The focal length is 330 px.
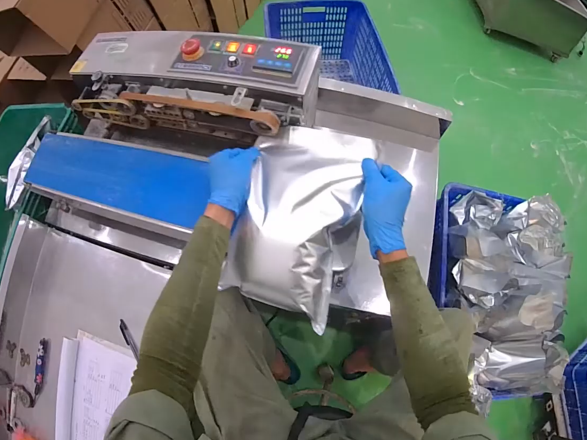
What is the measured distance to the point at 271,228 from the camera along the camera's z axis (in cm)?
46.9

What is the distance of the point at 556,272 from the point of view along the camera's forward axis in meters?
0.696

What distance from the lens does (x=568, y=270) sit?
0.672m

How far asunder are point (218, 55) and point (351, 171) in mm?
317

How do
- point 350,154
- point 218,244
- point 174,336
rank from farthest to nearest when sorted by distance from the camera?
point 350,154 > point 218,244 > point 174,336

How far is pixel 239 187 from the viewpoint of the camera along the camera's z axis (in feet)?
1.572

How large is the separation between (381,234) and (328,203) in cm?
9.2

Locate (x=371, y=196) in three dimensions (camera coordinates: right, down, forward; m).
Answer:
(0.111, -0.034, 0.458)

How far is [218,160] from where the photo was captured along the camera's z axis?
49.1 cm

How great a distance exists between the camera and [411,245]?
4.794 feet

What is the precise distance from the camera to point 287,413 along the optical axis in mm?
542

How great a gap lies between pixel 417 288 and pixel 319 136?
291 mm

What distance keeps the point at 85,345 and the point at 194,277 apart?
443 millimetres

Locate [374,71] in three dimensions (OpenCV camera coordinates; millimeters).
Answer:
(301, -559, 1118)

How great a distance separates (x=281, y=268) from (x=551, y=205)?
2.867 feet

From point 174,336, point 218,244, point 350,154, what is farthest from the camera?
point 350,154

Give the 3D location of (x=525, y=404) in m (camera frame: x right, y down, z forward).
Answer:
(0.939, 0.741, 0.919)

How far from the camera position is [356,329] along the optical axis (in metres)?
1.048

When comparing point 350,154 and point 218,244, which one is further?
point 350,154

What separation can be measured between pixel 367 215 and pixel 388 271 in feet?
0.270

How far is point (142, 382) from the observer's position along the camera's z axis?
0.313 metres

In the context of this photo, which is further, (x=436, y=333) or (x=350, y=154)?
(x=350, y=154)
